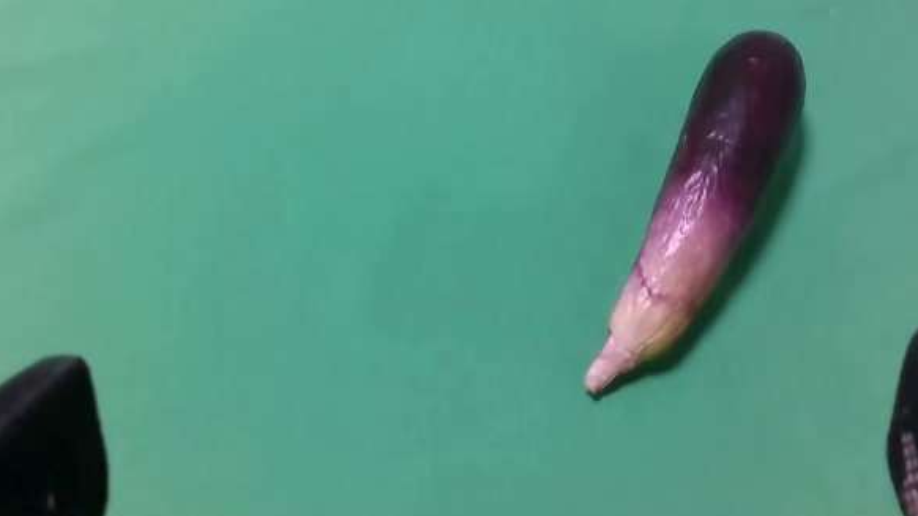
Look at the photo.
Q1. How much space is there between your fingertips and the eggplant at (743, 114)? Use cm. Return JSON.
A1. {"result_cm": 27.3}

